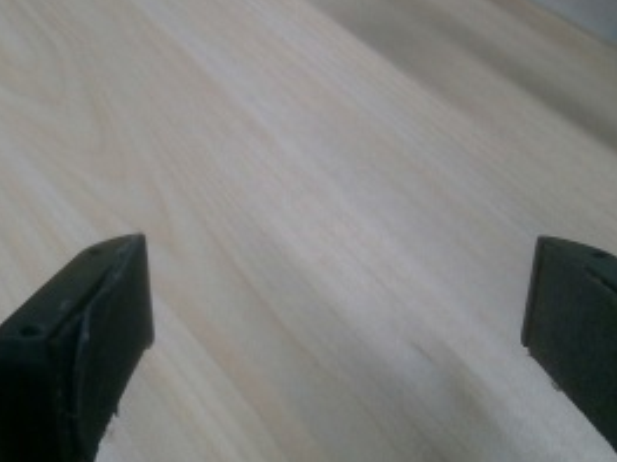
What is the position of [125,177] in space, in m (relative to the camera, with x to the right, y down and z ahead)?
(-0.060, -0.018, 0.166)

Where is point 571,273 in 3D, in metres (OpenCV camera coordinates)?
(0.043, 0.007, 0.086)

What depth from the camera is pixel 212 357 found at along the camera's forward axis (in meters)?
0.140

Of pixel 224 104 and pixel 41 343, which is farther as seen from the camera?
pixel 224 104

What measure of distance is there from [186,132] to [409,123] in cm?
7.5

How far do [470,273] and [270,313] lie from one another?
0.058 m

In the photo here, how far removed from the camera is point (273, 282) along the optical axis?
14.8 centimetres

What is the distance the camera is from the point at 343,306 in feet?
0.474

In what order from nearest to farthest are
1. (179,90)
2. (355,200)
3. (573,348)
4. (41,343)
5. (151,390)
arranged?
(41,343)
(573,348)
(151,390)
(355,200)
(179,90)

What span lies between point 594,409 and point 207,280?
4.01 inches

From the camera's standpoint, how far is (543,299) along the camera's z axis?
9.3cm

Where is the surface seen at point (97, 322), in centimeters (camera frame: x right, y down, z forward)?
(-3.0, 1.3, 7.2)

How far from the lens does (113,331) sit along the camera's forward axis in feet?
0.260

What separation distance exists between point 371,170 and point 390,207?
0.014 m

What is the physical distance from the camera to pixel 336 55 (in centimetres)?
18.3

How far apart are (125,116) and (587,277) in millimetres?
152

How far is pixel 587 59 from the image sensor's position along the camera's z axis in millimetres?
177

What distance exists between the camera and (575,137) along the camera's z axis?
16.4cm

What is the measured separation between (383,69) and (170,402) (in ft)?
0.422

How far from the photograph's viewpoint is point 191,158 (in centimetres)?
16.8

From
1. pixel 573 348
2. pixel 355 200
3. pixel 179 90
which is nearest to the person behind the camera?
pixel 573 348
